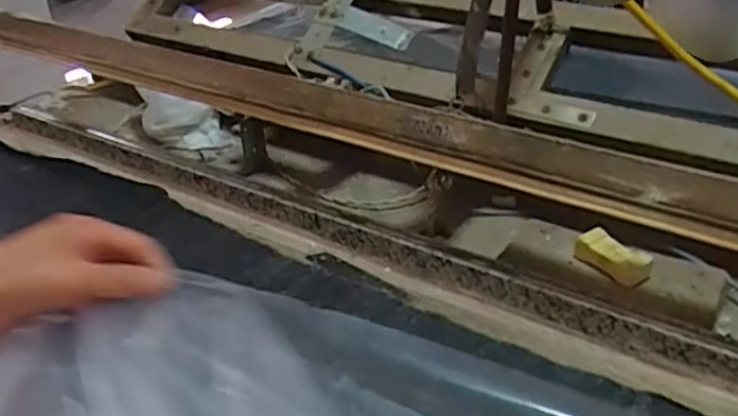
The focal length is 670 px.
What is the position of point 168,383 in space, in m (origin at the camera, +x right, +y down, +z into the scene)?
(-0.116, 0.102, 0.388)

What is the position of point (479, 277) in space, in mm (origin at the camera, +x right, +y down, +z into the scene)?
(80, 50, 480)

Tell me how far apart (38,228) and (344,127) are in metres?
0.22

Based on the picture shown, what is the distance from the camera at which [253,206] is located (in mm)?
586

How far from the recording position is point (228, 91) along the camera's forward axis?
55.3cm

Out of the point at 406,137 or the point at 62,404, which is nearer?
the point at 62,404

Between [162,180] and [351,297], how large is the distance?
259 millimetres

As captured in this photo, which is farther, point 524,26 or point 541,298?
point 524,26

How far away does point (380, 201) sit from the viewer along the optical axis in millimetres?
597

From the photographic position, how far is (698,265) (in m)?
0.48

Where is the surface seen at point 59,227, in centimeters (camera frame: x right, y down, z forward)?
(-20.2, 1.3, 43.6)

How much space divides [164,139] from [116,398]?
14.43 inches

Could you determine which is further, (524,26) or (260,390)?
(524,26)

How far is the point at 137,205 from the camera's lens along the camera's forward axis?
600mm

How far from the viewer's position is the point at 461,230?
0.58 m

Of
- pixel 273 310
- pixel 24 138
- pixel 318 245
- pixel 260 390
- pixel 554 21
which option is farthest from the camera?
pixel 24 138

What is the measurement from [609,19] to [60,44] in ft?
1.76

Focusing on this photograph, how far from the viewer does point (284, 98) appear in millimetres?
524

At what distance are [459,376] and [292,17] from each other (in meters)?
0.79

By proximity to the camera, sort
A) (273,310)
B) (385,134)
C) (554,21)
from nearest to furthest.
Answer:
(273,310) < (385,134) < (554,21)

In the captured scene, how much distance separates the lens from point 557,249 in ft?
1.65

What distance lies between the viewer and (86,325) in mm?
424
